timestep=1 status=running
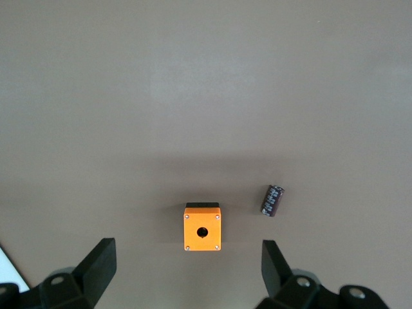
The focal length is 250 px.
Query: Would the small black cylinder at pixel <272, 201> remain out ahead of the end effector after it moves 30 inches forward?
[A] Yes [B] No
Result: [B]
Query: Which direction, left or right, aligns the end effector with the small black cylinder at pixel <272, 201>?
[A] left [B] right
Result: [B]
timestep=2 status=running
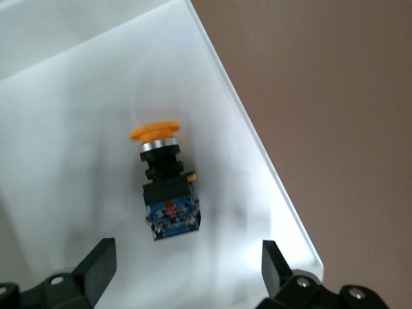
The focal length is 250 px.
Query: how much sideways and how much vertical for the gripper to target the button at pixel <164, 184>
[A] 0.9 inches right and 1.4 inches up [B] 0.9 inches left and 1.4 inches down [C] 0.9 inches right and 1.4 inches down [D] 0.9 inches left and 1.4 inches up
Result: [D]
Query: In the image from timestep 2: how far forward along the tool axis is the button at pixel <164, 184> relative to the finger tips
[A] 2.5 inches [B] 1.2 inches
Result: [B]
